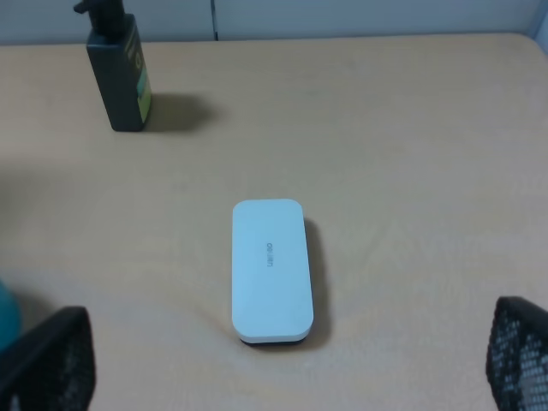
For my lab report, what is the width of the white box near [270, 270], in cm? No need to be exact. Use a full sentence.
The width across the white box near [270, 270] works out to 6 centimeters.
